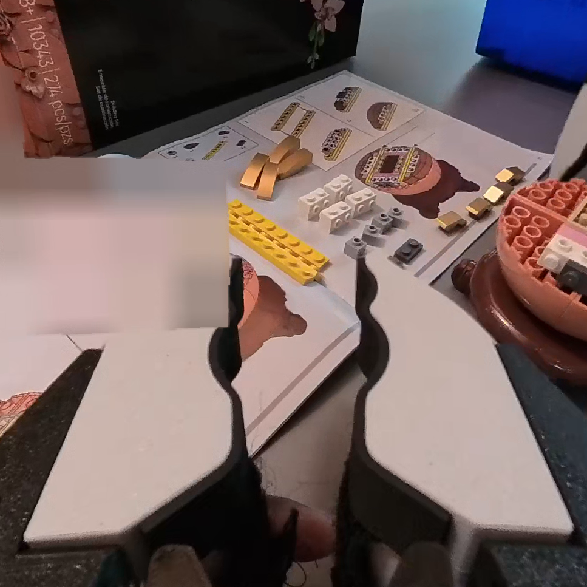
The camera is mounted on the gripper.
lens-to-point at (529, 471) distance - 69 mm
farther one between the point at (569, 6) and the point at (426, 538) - the point at (569, 6)
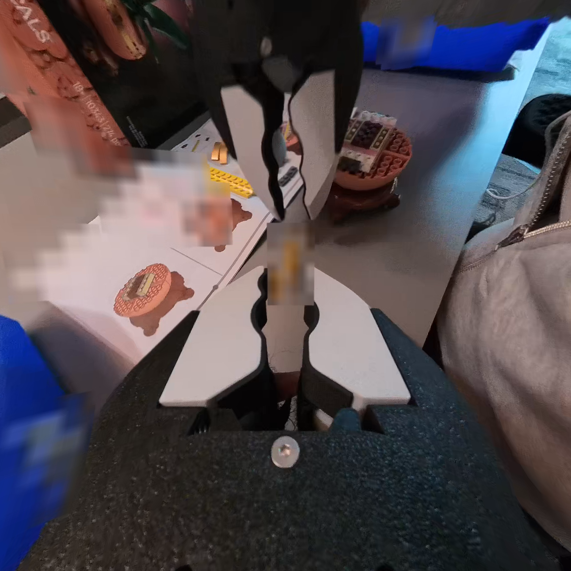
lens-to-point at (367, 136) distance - 198 mm
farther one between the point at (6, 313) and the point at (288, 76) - the point at (6, 313)
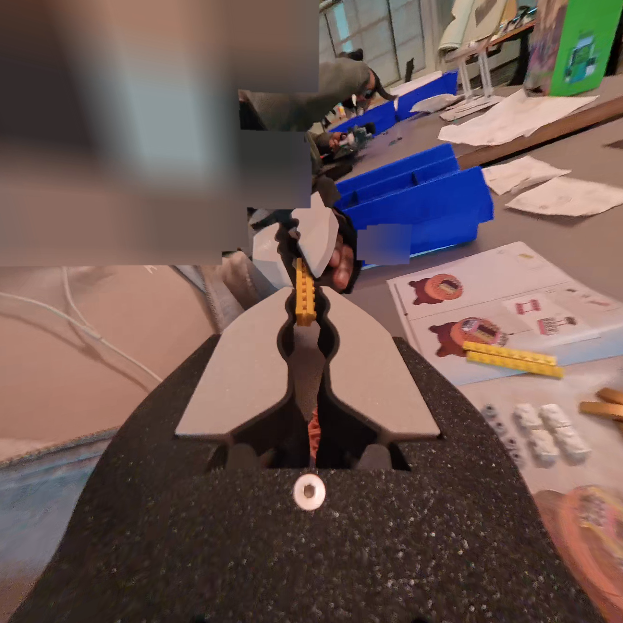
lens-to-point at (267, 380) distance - 77 mm
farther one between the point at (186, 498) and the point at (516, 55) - the point at (516, 55)
